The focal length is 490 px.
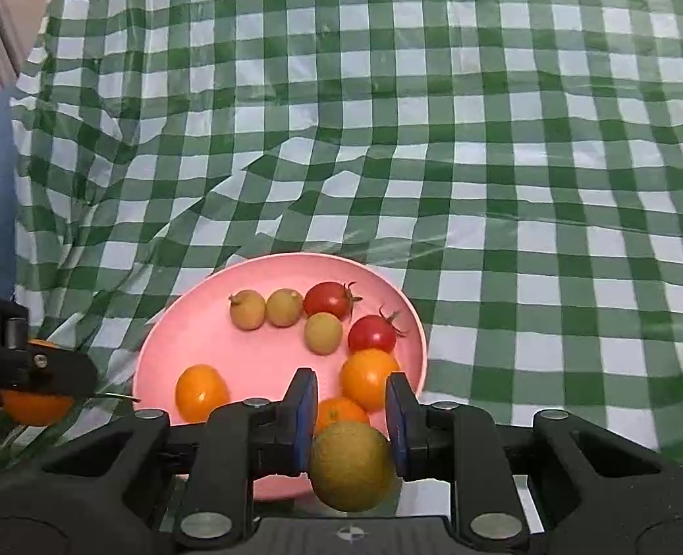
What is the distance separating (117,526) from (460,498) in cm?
4.8

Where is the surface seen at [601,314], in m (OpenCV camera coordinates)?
(0.189, 0.028, 0.323)

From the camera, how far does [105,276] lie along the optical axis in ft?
1.385

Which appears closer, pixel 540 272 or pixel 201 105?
pixel 540 272

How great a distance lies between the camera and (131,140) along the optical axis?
20.35 inches

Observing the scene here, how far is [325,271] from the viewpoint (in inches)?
14.68

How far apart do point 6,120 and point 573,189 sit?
1.846 feet

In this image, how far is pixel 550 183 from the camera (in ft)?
1.398

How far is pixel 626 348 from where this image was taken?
0.297 m

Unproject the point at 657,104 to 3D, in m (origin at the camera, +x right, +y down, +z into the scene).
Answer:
(0.339, -0.185, 0.425)

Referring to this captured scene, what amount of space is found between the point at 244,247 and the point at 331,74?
23.6cm

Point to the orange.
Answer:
[36, 406]

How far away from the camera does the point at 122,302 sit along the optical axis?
403 mm

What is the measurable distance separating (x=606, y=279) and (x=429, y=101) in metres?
0.272

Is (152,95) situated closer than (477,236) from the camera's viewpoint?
No

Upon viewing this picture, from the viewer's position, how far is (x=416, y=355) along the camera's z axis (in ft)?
0.995

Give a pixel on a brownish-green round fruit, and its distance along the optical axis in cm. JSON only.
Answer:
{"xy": [352, 465], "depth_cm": 10.6}

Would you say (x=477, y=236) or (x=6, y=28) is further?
(x=6, y=28)

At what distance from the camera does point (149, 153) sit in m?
0.509
